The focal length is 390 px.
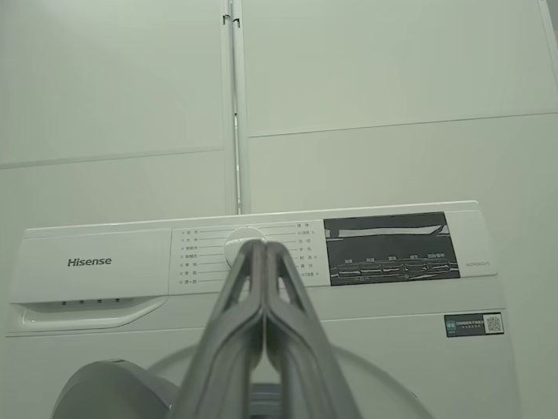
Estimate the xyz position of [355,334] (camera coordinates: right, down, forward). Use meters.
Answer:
(0.080, 0.134, 0.425)

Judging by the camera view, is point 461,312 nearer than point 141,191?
Yes

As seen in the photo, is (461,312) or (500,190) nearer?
(461,312)

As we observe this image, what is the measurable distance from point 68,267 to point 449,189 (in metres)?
0.808

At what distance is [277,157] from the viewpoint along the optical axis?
95.1 cm

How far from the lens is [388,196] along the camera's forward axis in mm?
929

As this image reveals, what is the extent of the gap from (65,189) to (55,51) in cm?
40.0

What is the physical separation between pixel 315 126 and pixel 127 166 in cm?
48.3

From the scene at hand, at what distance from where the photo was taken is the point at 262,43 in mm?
993

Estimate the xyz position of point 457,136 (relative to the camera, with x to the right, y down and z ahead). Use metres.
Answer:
(0.426, -0.172, 0.938)

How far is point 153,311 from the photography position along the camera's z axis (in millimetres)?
417

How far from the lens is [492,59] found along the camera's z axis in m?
0.944

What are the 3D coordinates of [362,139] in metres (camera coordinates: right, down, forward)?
(0.203, -0.168, 0.953)

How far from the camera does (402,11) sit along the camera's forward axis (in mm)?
977

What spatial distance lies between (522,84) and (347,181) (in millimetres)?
486

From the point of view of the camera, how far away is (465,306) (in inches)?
16.77

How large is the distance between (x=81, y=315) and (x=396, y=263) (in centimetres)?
34.3

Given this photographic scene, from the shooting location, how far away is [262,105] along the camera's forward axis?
3.190 ft

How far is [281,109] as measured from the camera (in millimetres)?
968

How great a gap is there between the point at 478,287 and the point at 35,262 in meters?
0.485

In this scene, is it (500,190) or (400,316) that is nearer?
(400,316)
